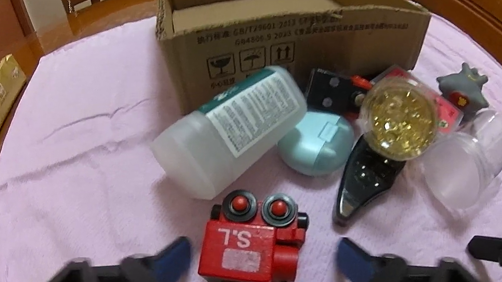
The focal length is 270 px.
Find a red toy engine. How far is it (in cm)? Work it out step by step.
Location: (252, 249)
Endpoints: (205, 228), (300, 249)
Size in pixels = sqrt((300 - 205)^2 + (249 - 228)^2) = 97 px
Actual size: about 5.0 cm
Distance from the camera = focal length * actual size / size in pixels = 270 * 5.0 / 97 = 13.9 cm
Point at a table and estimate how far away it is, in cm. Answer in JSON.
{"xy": [85, 149], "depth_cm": 19.7}
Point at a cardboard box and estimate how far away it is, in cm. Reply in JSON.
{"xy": [290, 39], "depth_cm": 18.7}
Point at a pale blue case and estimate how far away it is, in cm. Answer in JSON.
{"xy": [316, 142], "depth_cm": 17.5}
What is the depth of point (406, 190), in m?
0.179
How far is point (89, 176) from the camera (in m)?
0.183
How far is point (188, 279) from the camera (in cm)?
14.5
